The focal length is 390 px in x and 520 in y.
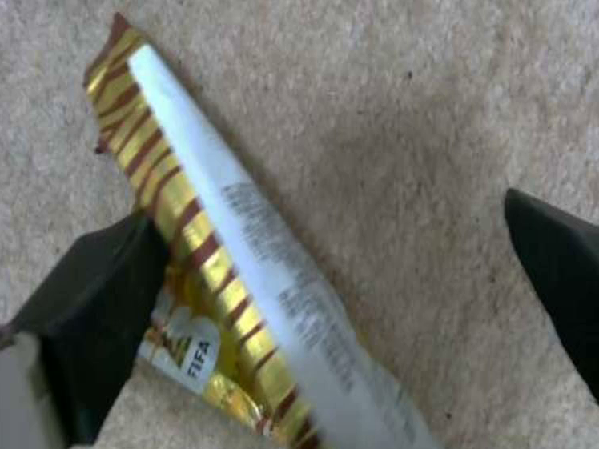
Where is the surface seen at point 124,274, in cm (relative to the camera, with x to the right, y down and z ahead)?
(-4.0, 0.9, 9.1)

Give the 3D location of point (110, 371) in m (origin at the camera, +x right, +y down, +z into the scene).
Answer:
(-0.041, 0.024, 0.087)

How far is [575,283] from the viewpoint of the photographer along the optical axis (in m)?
0.09

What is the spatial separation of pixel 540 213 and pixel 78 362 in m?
0.11

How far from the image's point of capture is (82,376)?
3.04 inches

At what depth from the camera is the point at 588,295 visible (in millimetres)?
85

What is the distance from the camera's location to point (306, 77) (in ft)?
0.41

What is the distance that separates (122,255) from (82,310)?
0.052 feet

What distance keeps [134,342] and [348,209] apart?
68mm

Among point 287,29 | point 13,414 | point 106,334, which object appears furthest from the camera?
point 287,29

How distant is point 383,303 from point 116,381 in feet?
0.26

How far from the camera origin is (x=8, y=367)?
0.07m

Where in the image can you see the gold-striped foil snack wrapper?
(253,274)

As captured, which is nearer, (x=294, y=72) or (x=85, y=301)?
(x=85, y=301)

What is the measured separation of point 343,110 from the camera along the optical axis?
12.5 centimetres

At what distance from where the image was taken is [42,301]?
78mm

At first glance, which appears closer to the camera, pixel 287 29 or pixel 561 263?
pixel 561 263

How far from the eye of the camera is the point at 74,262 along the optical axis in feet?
0.29
